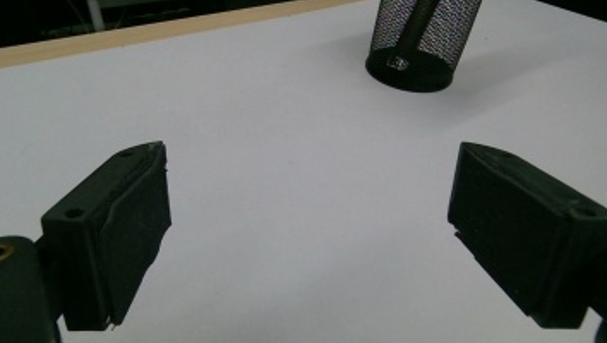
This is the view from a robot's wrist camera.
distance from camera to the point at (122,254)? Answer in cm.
7.6 centimetres
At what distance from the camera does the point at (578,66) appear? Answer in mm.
412 millimetres
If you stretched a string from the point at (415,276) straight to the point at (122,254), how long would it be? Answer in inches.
6.1 inches
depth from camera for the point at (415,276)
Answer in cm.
19.4 centimetres
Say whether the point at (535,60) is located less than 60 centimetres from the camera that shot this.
yes
